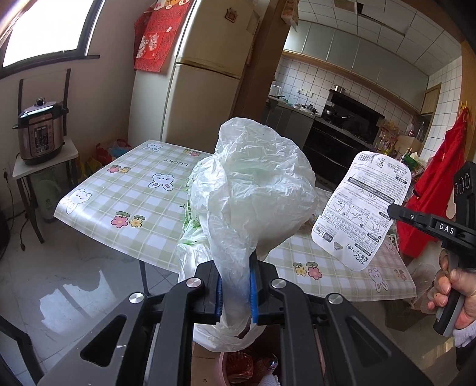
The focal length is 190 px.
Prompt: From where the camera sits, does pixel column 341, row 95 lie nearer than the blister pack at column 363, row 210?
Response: No.

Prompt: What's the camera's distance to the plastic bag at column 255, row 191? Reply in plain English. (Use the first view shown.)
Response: About 0.11 m.

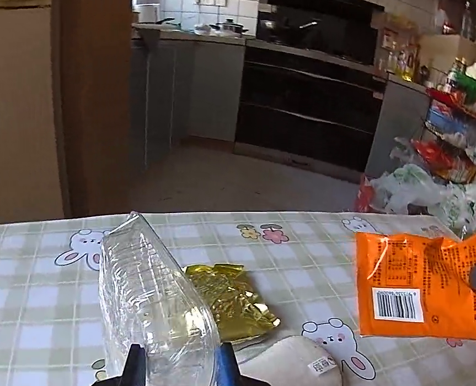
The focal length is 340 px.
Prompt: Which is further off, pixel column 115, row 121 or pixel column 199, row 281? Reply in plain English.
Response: I'd go with pixel column 115, row 121.

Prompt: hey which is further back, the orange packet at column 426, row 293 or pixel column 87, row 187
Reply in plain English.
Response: It would be pixel column 87, row 187.

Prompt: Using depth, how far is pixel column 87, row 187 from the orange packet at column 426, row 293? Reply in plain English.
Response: Approximately 0.95 m.

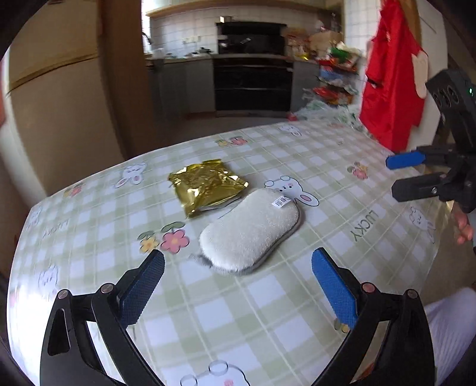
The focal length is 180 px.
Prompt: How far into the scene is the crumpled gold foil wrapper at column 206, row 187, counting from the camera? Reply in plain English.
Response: Estimated at 0.29 m.

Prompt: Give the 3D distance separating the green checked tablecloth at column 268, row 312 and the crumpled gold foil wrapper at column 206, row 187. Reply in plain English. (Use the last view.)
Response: Estimated: 0.20 m.

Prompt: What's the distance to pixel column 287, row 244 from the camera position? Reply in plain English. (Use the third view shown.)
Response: It's about 0.23 m away.

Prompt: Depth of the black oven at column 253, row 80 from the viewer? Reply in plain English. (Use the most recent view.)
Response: I'd estimate 1.75 m.

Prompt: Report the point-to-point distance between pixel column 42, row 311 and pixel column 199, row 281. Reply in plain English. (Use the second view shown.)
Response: Roughly 0.18 m.

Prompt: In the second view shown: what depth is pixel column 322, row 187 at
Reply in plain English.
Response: Maybe 2.08 m.

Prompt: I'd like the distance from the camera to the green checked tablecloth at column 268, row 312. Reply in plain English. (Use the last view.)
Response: The depth is 0.17 m.

